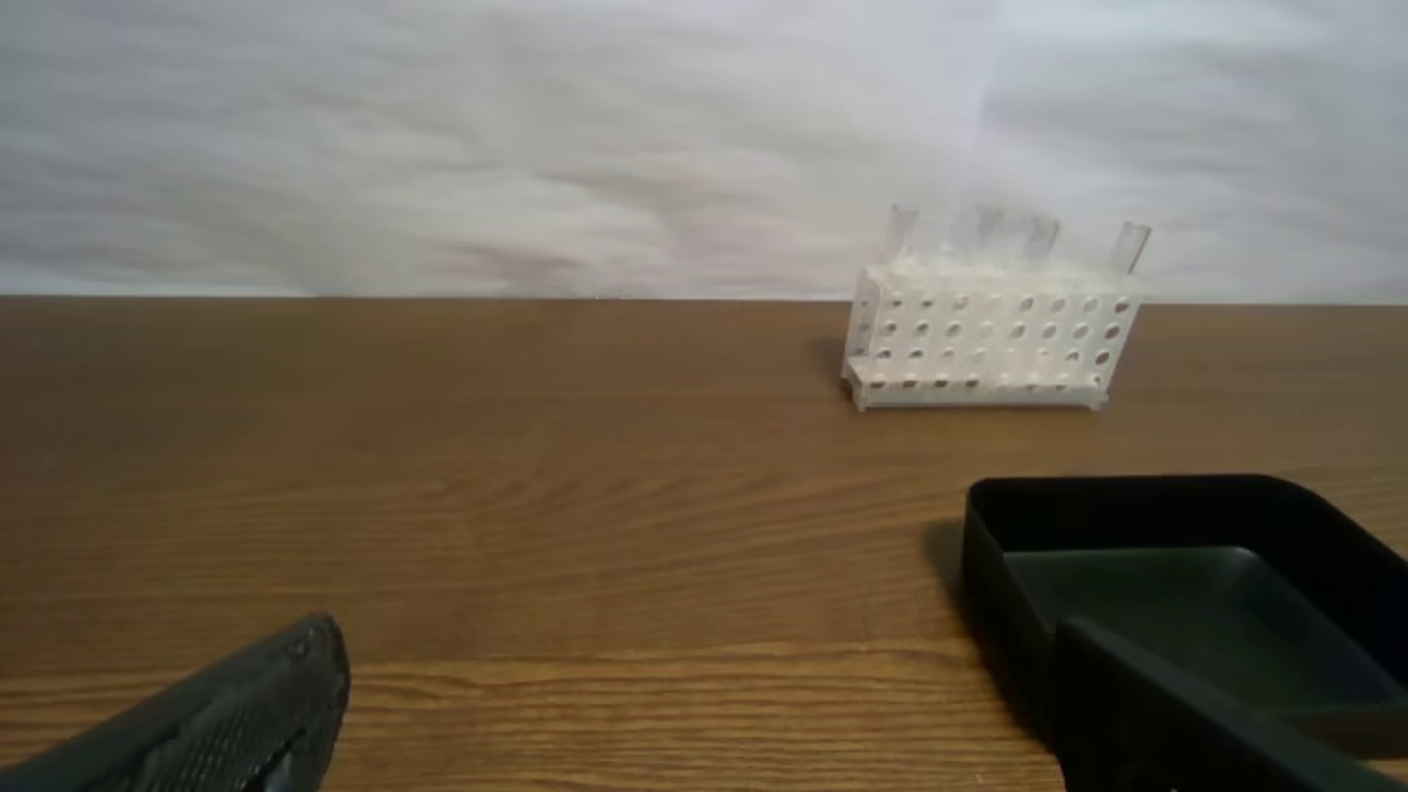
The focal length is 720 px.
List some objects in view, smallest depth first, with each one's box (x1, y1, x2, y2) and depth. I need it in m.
black plastic tray: [964, 475, 1408, 757], 0.355 m
white test tube rack: [843, 209, 1151, 411], 0.468 m

